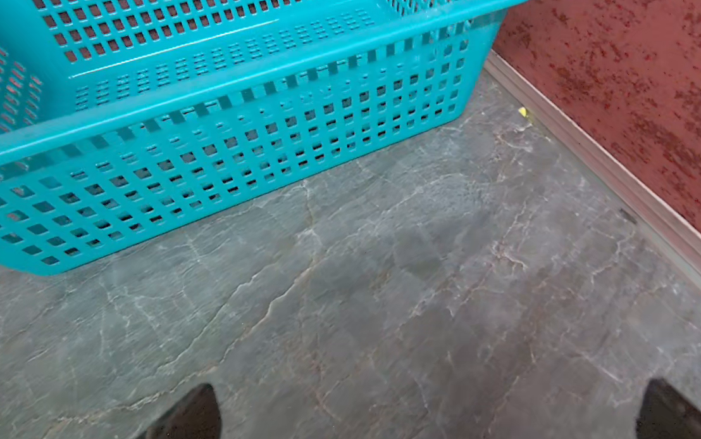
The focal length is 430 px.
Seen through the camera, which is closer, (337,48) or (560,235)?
(337,48)

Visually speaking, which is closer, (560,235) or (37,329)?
(560,235)

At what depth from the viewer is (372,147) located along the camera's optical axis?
0.938 feet

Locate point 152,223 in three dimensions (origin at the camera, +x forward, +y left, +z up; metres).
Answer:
(0.265, 0.108, 0.000)

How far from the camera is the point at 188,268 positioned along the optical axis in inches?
10.52

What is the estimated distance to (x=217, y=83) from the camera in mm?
185

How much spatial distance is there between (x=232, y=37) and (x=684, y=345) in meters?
0.40

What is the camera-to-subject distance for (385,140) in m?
0.28

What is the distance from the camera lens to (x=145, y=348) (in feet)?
0.80

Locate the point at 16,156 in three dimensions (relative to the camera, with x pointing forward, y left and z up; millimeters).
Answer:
(180, 121, 24)

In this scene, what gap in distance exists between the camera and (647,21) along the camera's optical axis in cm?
24.6

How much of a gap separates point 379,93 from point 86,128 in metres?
0.14

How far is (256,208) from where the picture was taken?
0.29m

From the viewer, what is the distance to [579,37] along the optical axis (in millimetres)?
308

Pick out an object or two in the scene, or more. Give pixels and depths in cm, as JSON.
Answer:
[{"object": "teal perforated basket", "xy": [216, 153], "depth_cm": 23.8}]

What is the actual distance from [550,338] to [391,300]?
0.272 ft

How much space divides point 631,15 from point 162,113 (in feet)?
0.96

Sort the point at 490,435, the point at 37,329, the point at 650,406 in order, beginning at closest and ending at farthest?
the point at 650,406, the point at 490,435, the point at 37,329
